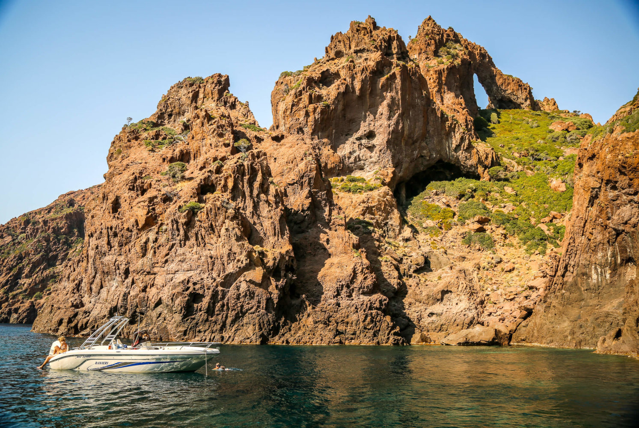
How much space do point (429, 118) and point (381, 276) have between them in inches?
1336

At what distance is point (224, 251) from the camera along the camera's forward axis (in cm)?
4525

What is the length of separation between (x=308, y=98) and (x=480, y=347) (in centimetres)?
4432

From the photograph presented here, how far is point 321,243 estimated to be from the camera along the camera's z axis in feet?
169

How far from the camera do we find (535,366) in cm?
3091

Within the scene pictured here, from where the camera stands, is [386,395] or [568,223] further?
[568,223]

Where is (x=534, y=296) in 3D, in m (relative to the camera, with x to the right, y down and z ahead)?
(23.15, 8.92, 46.94)

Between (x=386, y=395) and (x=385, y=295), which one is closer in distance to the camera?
(x=386, y=395)

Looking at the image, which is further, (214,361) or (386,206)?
(386,206)

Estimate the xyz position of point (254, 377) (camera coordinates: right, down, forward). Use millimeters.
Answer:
(-3931, 9957, 26500)

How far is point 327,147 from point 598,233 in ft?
133

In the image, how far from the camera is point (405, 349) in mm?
41688

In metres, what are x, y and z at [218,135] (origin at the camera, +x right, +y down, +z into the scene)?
(-12.83, -9.98, 55.34)

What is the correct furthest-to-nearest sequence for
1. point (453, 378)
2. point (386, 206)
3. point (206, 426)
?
1. point (386, 206)
2. point (453, 378)
3. point (206, 426)

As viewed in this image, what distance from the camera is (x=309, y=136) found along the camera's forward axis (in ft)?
226

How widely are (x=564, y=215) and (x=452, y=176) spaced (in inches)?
826

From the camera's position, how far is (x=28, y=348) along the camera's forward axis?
1527 inches

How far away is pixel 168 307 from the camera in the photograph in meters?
43.6

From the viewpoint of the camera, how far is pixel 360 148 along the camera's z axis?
2793 inches

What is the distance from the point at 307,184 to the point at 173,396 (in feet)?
118

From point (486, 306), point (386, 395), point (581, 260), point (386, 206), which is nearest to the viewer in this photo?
point (386, 395)

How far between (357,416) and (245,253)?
92.6 ft

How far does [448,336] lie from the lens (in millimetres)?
47094
